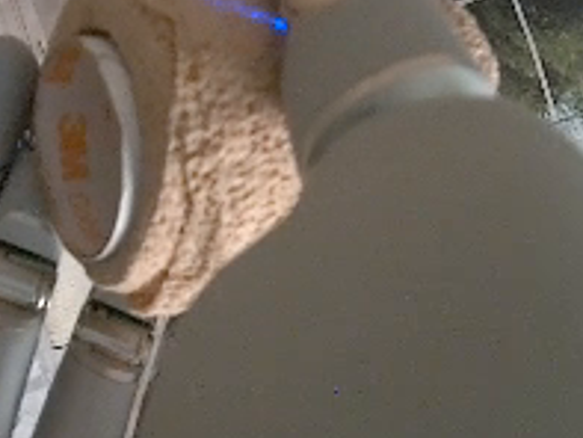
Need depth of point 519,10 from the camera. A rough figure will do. about 64 centimeters
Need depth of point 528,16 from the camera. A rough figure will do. about 64 centimeters
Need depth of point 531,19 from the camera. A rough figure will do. about 64 centimeters
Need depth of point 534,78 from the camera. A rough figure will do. about 63 centimeters
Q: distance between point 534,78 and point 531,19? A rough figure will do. about 5 centimeters
